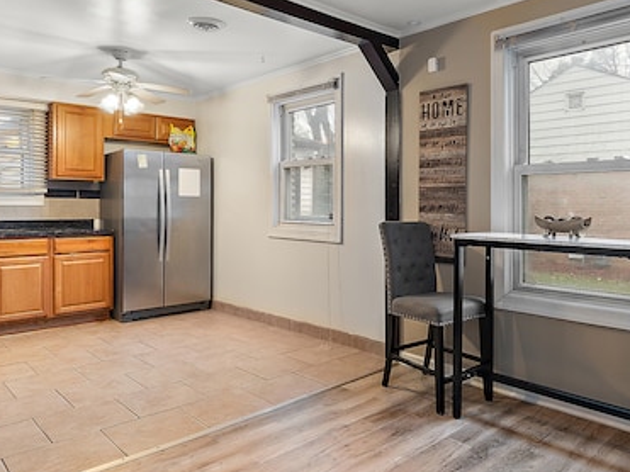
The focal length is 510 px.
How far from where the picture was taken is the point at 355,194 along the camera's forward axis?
417 centimetres

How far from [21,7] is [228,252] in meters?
2.90

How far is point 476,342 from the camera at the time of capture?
3266 mm

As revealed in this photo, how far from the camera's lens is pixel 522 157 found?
119 inches

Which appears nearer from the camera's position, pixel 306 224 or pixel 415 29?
pixel 415 29

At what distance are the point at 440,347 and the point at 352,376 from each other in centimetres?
87

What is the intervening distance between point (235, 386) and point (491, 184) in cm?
207

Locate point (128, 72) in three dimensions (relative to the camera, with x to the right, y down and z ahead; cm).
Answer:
(-169, -152, 496)

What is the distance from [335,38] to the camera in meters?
3.56

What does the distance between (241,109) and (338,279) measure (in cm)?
220

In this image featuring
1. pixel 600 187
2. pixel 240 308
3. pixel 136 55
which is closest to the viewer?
pixel 600 187

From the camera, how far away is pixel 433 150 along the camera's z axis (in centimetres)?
347

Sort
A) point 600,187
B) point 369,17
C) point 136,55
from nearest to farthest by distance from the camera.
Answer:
point 600,187, point 369,17, point 136,55

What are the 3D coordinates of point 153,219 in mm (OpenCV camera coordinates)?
(-1597, -177, 5490)

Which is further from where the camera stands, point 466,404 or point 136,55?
point 136,55

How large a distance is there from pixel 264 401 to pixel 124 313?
2.69 m

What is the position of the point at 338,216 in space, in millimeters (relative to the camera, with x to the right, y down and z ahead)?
(214, -168, 4314)

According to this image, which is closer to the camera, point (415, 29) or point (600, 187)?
point (600, 187)

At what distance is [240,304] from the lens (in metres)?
5.52

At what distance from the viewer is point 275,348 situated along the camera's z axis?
4259 millimetres

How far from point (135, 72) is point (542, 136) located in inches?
151

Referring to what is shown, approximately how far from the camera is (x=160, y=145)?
19.9 feet

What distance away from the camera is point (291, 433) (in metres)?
2.70
